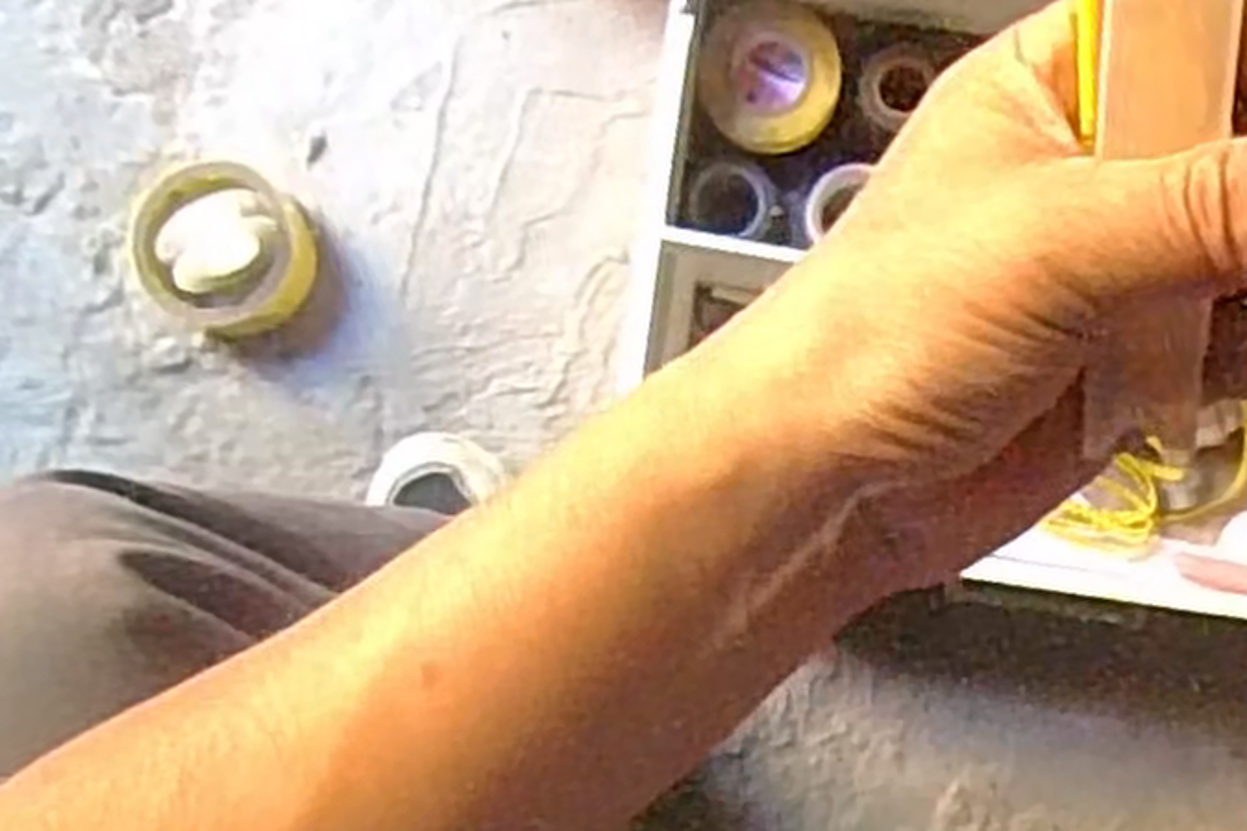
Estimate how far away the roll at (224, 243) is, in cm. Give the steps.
Edges: (125, 254), (325, 255)
Physical span: about 12.3 cm
Apparent span = sqrt((325 - 125)^2 + (255 - 254)^2) = 200 px
Focal length: about 1400 px
Distance from the camera = focal length * physical span / apparent span = 1400 * 12.3 / 200 = 86.1 cm
